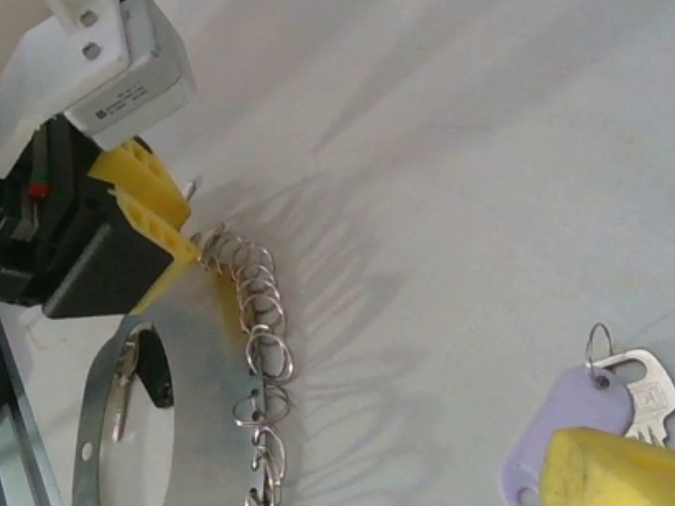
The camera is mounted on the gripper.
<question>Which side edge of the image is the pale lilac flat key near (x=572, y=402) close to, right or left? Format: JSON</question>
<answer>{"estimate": "right"}</answer>
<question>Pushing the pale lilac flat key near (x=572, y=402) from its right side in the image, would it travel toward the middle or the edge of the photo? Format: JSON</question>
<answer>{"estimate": "the middle"}</answer>
